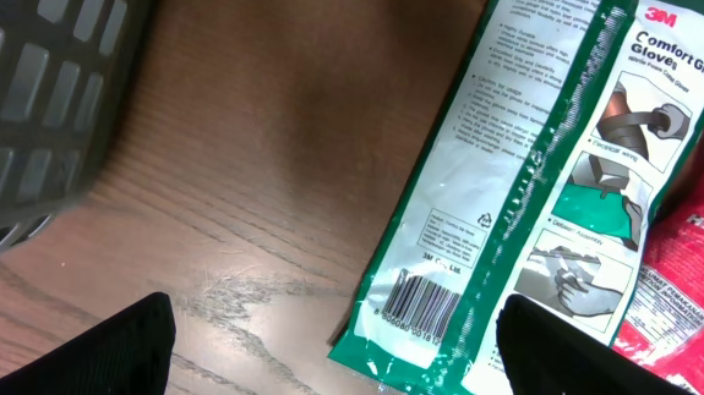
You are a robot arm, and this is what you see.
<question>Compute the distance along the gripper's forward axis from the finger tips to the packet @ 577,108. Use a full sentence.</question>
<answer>Moving straight along its axis, the tool tip reaches the level of the packet @ 577,108 after 138 millimetres.</answer>
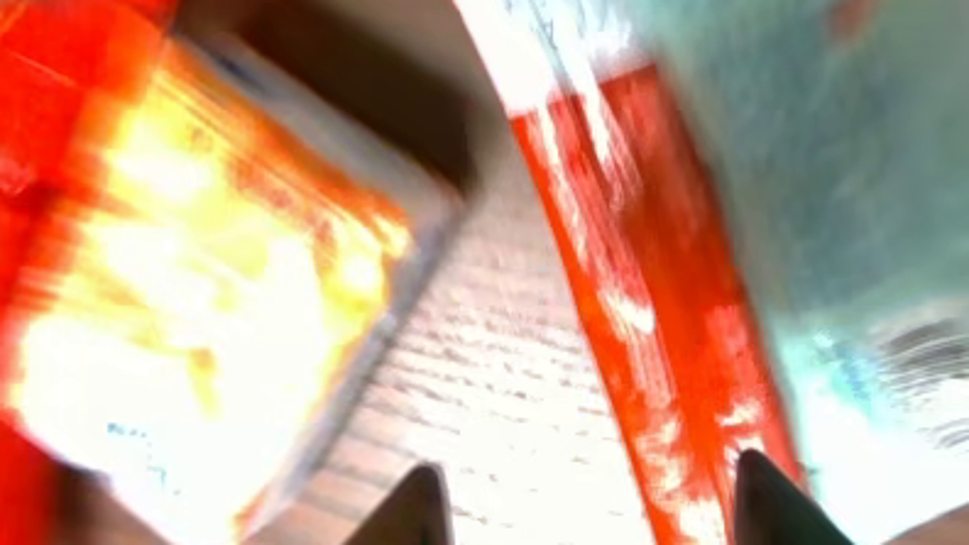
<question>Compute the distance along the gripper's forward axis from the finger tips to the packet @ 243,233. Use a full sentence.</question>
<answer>Moving straight along its axis, the tool tip reaches the level of the packet @ 243,233 after 31 millimetres.</answer>
